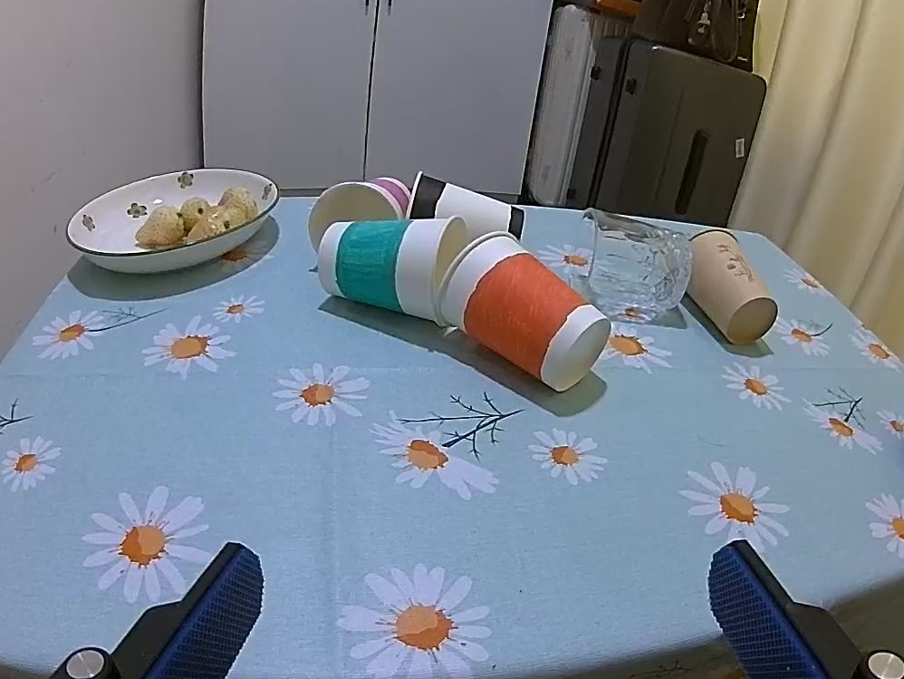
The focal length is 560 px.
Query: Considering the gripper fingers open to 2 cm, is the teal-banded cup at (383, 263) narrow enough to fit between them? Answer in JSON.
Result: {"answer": false}
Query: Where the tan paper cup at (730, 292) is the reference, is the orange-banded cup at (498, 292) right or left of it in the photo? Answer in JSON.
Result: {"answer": "left"}
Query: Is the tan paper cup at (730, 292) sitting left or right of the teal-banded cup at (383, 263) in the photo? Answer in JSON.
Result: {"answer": "right"}
